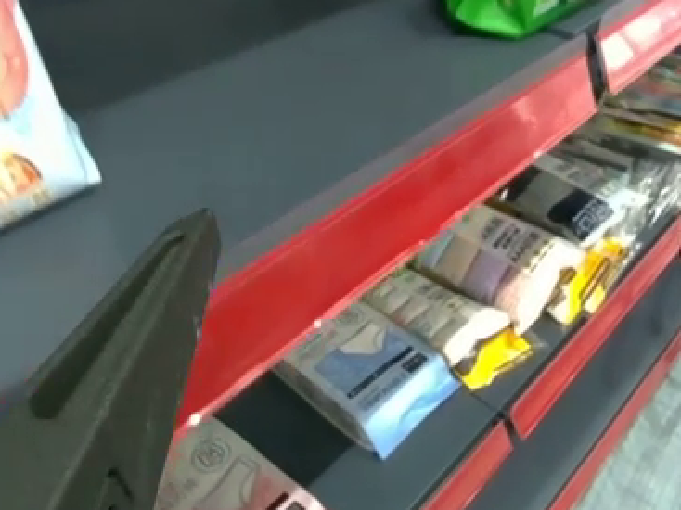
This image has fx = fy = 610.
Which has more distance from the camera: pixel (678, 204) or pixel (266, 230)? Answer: pixel (678, 204)
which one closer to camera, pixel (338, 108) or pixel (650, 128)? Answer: pixel (338, 108)
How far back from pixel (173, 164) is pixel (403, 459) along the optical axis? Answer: 338 mm
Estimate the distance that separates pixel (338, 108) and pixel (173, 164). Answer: 87 mm
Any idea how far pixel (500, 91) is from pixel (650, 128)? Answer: 811 mm
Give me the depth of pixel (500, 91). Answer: 320 mm
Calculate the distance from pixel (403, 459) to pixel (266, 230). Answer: 452 mm
